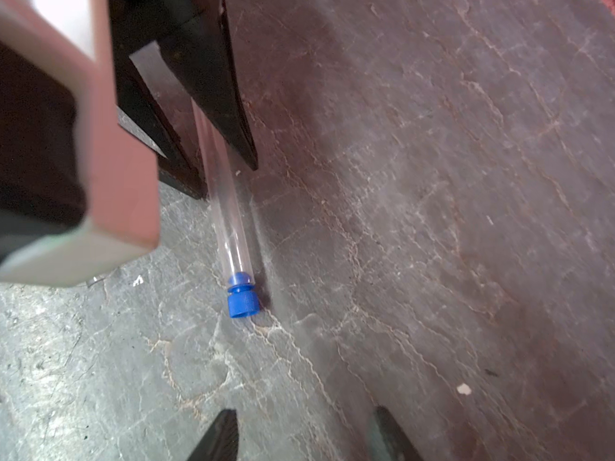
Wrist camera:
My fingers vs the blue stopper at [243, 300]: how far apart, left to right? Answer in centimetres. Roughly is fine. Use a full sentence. The left/right displacement of the blue stopper at [243, 300] relative to the tool tip is 3 cm left.
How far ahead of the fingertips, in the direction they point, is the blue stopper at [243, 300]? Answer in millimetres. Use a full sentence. The approach-axis offset between the TCP and the blue stopper at [243, 300] is 72 mm.
